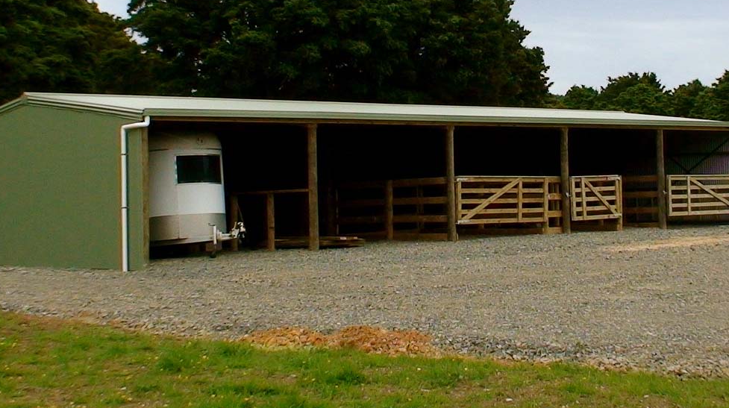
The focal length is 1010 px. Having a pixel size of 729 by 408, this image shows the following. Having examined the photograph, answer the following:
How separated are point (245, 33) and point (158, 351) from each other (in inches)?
1065

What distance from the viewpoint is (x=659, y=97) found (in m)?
76.4

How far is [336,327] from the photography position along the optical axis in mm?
10231

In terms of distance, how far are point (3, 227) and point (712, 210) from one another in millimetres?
17972

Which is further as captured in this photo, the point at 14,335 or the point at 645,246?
the point at 645,246

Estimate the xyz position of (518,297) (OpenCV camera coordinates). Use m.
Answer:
(1.94, 1.18, 12.77)

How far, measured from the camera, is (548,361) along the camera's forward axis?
839 centimetres

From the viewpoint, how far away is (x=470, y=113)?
24.9 m

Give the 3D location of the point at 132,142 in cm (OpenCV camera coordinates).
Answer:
(-394, -105, 1696)

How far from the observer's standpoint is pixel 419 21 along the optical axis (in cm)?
4003

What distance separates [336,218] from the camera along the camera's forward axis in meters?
25.7

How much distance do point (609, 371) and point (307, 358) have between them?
239 centimetres

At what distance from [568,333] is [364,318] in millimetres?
2243

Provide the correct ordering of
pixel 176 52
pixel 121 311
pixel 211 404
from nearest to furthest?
1. pixel 211 404
2. pixel 121 311
3. pixel 176 52

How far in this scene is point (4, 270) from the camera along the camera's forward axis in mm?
16221

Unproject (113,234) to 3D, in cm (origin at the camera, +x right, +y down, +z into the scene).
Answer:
(-431, 53, 1715)

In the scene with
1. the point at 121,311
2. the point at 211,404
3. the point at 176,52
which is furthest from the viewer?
the point at 176,52

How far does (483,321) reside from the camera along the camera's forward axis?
10.6 m

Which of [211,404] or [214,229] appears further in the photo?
[214,229]

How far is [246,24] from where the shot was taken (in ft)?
118

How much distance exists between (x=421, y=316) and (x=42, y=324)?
3.94m

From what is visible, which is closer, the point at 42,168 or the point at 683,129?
the point at 42,168

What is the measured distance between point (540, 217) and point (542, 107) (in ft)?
88.2
